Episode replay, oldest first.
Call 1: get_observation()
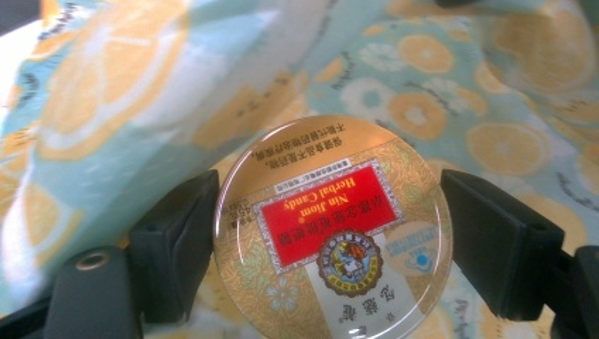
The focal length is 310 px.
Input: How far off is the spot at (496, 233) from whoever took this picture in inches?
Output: 2.8 inches
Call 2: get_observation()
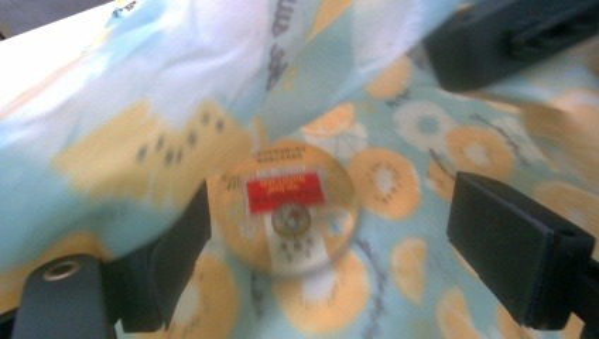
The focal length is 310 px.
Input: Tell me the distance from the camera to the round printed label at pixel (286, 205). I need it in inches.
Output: 6.5 inches
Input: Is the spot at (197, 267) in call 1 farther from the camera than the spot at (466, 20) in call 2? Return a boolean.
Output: false
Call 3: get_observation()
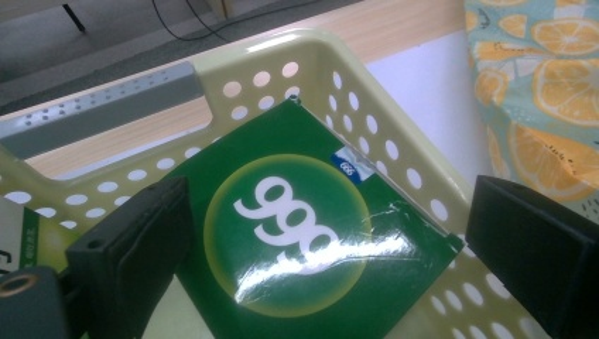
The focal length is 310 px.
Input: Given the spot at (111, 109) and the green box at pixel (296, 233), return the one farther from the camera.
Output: the spot at (111, 109)
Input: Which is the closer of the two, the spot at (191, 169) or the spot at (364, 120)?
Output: the spot at (191, 169)
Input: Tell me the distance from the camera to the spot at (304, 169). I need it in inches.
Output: 4.3 inches
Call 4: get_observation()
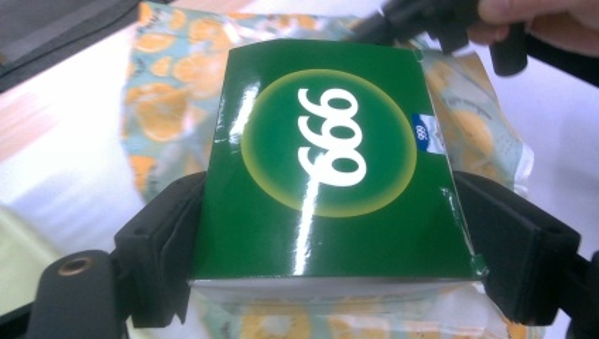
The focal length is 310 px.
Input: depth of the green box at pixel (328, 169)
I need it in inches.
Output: 3.1 inches
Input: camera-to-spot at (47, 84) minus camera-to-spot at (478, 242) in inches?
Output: 10.7 inches
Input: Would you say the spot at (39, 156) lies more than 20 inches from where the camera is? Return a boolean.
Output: false
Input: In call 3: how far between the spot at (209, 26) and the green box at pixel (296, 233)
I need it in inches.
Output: 54.9 inches
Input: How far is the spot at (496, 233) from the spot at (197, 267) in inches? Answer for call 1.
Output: 2.8 inches
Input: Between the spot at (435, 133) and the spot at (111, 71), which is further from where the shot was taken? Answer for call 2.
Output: the spot at (435, 133)
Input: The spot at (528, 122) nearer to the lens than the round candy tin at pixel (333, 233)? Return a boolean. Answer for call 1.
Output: false
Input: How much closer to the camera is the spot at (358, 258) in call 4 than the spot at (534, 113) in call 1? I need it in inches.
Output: 6.8 inches
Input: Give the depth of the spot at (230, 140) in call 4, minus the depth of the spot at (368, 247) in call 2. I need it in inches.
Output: -3.0 inches
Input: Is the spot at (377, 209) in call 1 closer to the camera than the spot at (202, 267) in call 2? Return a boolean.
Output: true
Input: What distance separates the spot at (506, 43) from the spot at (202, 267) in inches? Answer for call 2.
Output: 5.8 inches
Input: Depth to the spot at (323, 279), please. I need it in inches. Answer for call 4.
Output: 2.6 inches
